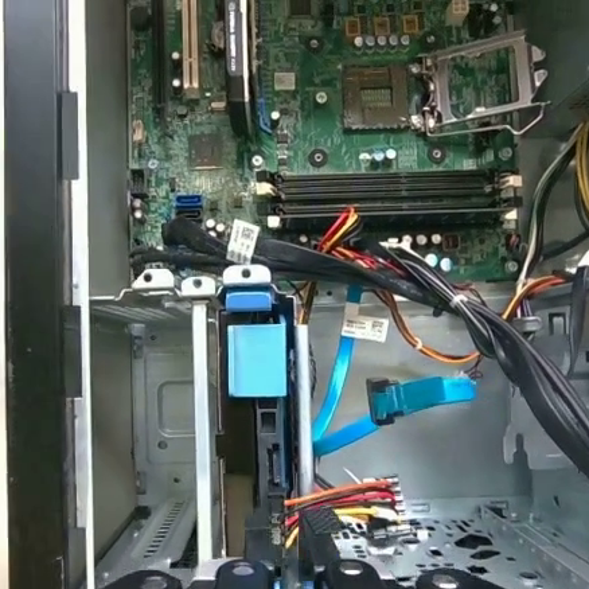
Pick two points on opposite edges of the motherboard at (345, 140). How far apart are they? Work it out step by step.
Physical size ≈ 24.3 cm
Opposite edges: (131, 140), (514, 140)
Apparent size = 514 - 131 = 383 px
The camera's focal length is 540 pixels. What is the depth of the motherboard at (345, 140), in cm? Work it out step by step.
Distance from the camera = focal length * physical size / apparent size = 540 * 24.3 / 383 = 34.3 cm
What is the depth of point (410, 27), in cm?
33.4
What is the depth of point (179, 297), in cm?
20.5
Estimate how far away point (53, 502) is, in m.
0.177
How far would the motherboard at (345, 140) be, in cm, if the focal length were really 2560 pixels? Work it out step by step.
Distance from the camera = focal length * physical size / apparent size = 2560 * 24.3 / 383 = 162.4 cm
